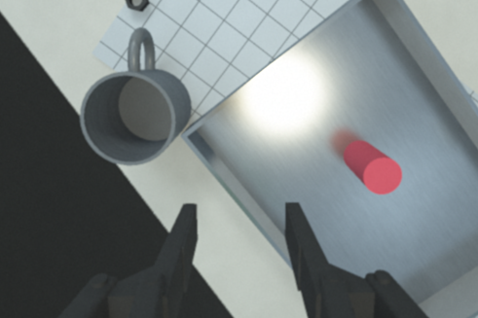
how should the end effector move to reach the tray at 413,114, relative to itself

Right: 0.174m, up: 0.016m, forward: 0.184m.

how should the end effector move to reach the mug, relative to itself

Left: 0.106m, up: 0.022m, forward: 0.189m.

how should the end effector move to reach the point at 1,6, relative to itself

Left: 0.236m, up: 0.123m, forward: 0.201m.

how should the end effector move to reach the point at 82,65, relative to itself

Left: 0.160m, up: 0.064m, forward: 0.198m.

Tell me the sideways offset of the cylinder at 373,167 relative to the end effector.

Right: 0.112m.

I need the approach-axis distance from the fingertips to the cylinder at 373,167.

0.124m.

